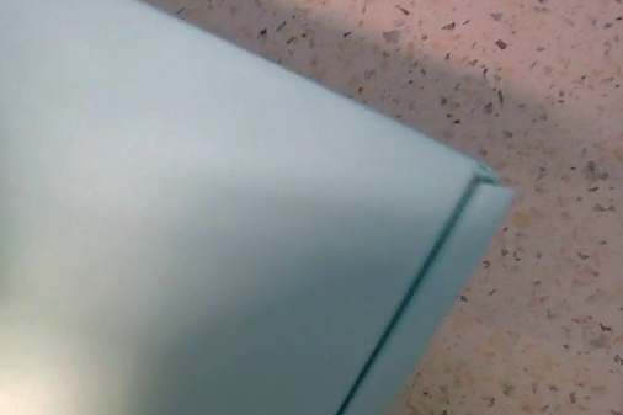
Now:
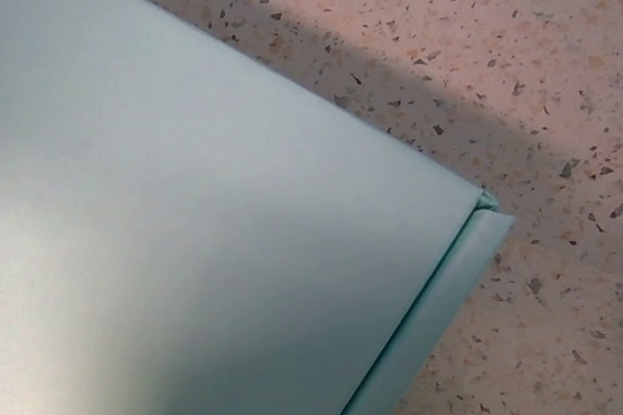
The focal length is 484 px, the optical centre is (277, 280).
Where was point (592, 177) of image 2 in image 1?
out of view
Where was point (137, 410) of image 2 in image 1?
moved
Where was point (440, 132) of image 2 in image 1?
[503, 46]
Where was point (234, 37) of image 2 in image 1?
out of view
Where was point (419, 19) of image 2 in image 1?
out of view
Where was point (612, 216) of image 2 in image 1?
out of view
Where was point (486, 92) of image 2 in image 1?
out of view
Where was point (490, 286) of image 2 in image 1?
[588, 197]
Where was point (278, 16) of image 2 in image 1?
out of view
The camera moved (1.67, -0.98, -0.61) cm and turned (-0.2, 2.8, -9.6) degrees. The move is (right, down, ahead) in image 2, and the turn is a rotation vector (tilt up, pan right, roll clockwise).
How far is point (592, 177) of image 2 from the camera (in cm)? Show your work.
Same point in image 1: out of view, so can't triangulate
Estimated depth ≈ 12.4 cm
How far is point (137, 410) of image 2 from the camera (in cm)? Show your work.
Same point in image 1: it moved, so can't triangulate
Estimated depth ≈ 9.5 cm
